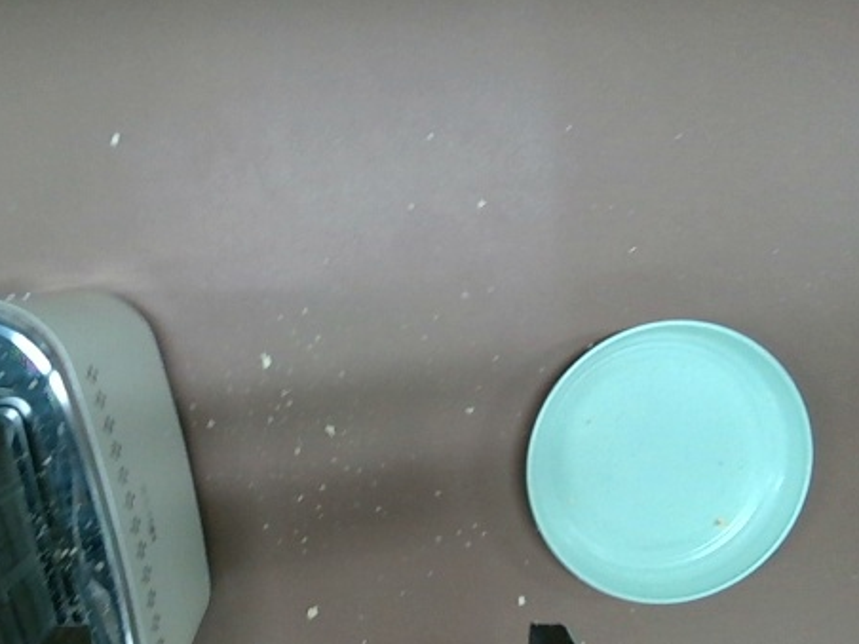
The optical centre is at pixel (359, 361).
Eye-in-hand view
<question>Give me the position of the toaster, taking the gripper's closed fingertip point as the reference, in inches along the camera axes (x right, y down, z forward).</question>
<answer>(-5.3, -1.7, 6.3)</answer>
